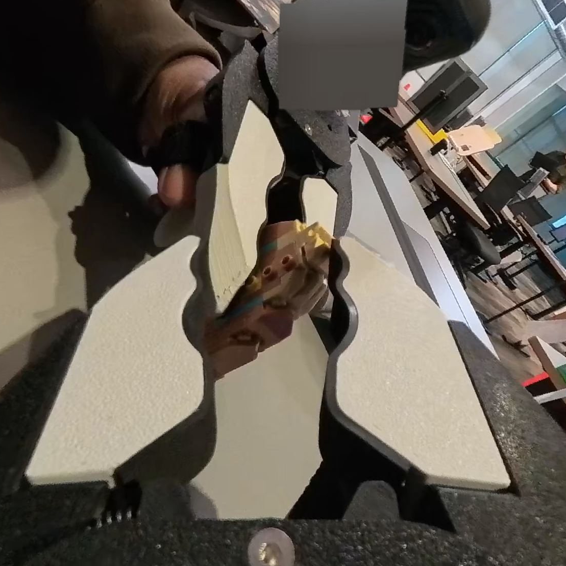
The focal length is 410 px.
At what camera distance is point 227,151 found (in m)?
0.154

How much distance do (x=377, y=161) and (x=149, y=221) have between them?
65.7 centimetres

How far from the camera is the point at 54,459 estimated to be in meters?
0.064

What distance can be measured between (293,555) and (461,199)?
274.4 cm

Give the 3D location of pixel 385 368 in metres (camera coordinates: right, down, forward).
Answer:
(0.020, 0.017, 0.083)

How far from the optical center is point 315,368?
0.997 feet

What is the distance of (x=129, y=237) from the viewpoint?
0.245 metres

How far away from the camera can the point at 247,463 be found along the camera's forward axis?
0.714 ft

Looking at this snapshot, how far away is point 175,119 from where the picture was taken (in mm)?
206

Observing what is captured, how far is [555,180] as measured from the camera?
4407mm

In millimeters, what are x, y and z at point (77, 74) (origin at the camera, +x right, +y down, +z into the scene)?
(-121, -123, 233)

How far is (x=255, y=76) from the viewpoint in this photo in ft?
0.597

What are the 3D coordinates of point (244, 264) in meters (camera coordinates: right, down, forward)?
(-0.014, -0.007, 0.148)

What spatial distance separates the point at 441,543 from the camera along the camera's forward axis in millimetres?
54
